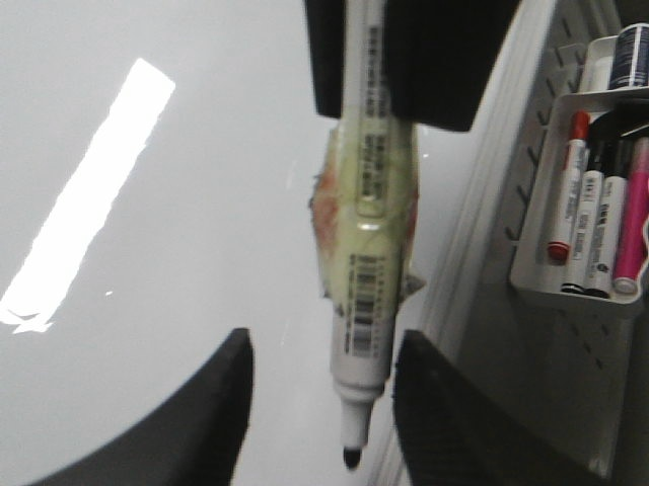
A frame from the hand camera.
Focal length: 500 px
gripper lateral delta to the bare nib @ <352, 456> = 0.7 cm right.
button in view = No.
